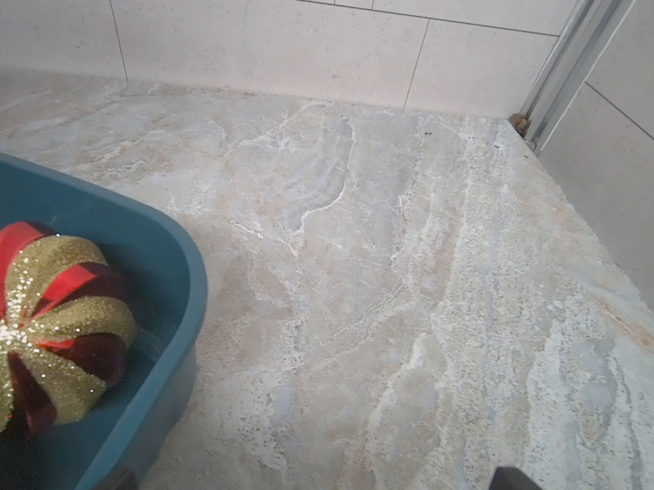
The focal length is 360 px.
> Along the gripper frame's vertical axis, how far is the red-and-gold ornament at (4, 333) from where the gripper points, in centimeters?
The up/down offset of the red-and-gold ornament at (4, 333) from the tool axis, in the gripper frame, is 2.1 cm up.
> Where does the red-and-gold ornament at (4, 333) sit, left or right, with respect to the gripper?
To bring the tool in line with the red-and-gold ornament at (4, 333), nudge it left.
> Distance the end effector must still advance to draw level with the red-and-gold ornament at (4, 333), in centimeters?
In the gripper's forward direction, the gap from the tips to the red-and-gold ornament at (4, 333) measures 3.1 cm.
